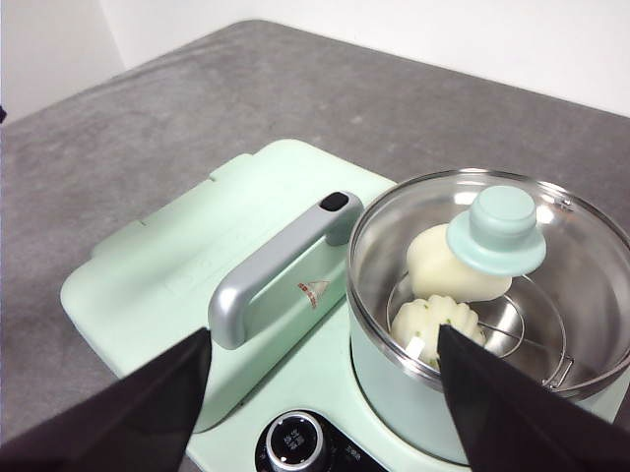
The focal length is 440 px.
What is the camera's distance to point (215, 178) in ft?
1.36

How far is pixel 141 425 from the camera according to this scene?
3.31 inches

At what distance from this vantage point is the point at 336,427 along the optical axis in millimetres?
274

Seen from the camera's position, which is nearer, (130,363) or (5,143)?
(130,363)

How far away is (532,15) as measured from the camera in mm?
590

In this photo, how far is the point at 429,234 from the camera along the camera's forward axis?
0.29 m

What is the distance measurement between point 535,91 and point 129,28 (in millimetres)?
1093

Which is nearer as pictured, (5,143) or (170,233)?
(170,233)

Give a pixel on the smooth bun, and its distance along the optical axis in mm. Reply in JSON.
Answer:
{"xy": [443, 264], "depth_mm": 277}

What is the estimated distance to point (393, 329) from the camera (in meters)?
0.26

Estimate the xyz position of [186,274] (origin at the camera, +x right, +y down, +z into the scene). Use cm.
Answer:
(-10.0, 3.0, 32.4)

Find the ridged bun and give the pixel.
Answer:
(433,324)

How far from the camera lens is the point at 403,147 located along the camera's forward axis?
0.57 metres

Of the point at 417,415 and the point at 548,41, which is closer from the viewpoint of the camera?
the point at 417,415

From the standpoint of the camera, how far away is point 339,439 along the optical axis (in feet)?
0.87

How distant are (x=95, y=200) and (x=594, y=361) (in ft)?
1.72

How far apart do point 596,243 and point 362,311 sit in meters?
0.14

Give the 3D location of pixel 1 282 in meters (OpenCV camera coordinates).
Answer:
(-0.326, 0.049, 0.451)

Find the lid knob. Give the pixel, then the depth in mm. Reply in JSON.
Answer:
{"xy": [495, 235], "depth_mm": 212}

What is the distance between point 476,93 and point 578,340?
482 mm
